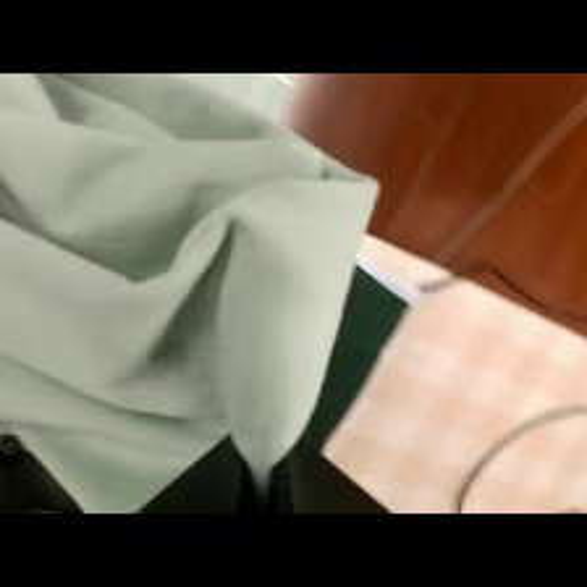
[request] How far away from the viewer does the spot at pixel (176, 486) sit? Tell me briefly.
[reply] Approximately 142 mm.
[request] Estimate the distance from the camera to the spot at pixel (493, 381). Tell me briefly.
[reply] The spot at pixel (493, 381) sits about 573 mm away.
[request] How much distance lies between the spot at pixel (493, 381) and the spot at pixel (467, 391), point to point? Tell me briefly.
[reply] roughly 31 mm
